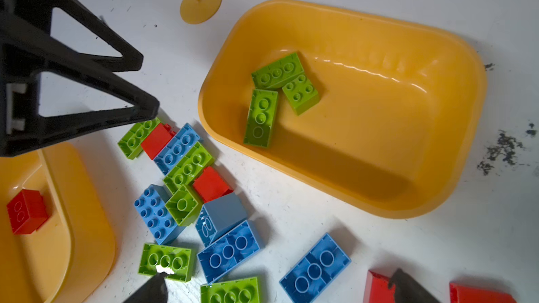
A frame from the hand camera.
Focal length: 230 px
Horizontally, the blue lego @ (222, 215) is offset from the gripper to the left.
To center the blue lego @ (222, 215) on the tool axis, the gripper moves 5.9cm left and 7.3cm down.
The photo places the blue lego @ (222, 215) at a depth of 23.9cm.
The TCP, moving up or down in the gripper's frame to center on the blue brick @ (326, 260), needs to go 9.4cm down.
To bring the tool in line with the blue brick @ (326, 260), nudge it right.
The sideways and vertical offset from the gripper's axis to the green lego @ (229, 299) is 5.2cm left and 14.3cm down.
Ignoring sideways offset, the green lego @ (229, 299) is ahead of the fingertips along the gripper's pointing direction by 8.6cm.
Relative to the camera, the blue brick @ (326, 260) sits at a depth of 21.7cm.
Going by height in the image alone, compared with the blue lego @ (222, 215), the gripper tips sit lower.
